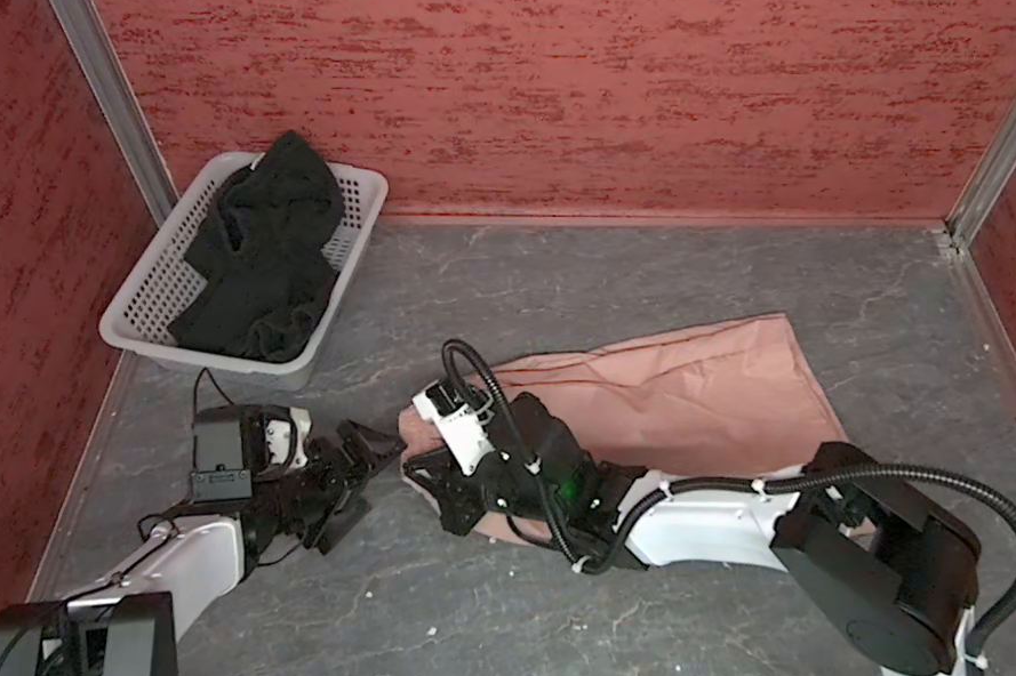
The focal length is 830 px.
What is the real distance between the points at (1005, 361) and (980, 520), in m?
0.298
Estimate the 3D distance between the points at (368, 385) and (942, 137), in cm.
85.5
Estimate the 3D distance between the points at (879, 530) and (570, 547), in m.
0.254
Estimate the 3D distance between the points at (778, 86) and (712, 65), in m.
0.095
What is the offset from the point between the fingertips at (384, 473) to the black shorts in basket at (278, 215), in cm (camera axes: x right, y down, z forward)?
-17.8, -30.5, 19.8
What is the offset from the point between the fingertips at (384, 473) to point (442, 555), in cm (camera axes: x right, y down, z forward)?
6.4, 9.1, 0.2
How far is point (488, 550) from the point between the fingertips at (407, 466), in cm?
14.0
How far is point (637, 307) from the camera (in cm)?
113.8
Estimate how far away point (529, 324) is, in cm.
112.1
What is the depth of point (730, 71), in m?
1.061
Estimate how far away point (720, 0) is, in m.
0.980
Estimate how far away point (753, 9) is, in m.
0.989
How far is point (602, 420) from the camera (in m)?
0.961
